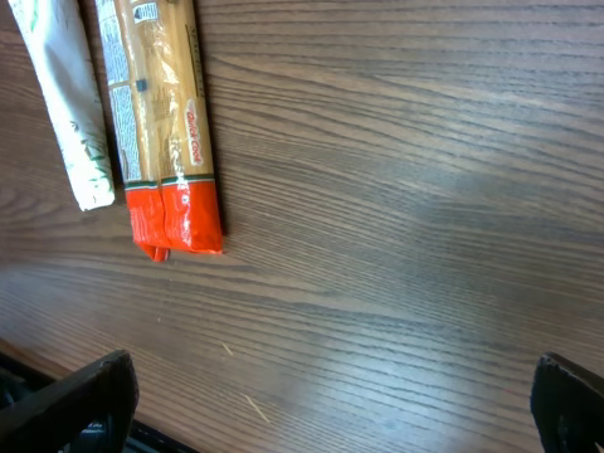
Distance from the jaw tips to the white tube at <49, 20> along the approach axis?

Looks like 292 mm.

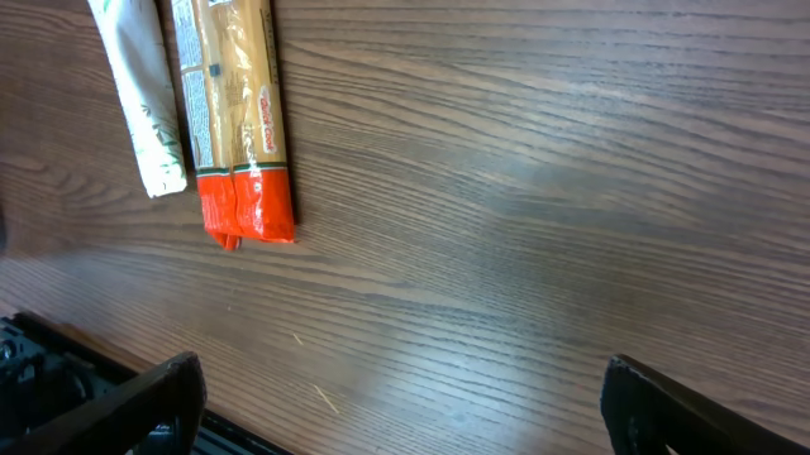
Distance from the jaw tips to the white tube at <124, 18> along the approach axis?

Looks like 292 mm.

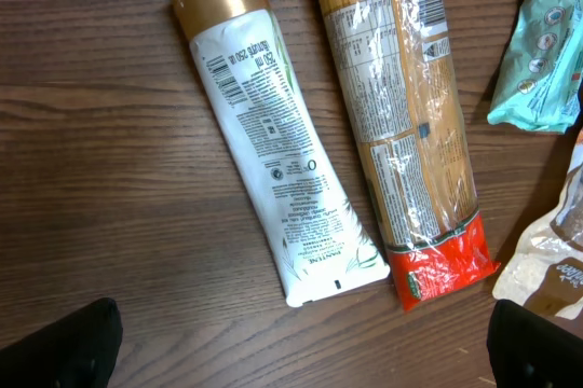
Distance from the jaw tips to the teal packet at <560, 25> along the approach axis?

Looks like 219 mm.

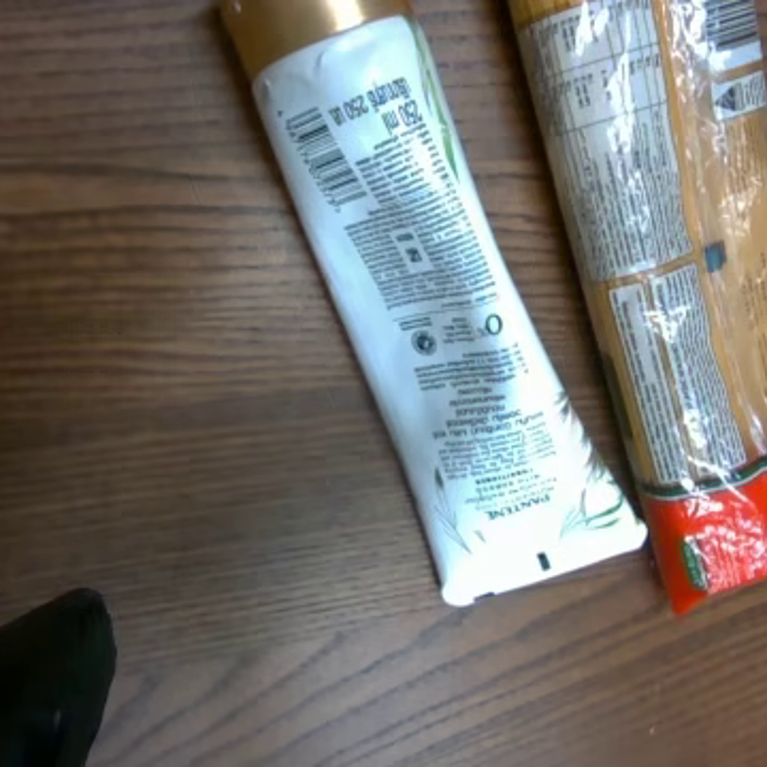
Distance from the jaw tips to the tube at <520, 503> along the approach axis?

Looks like 113 mm.

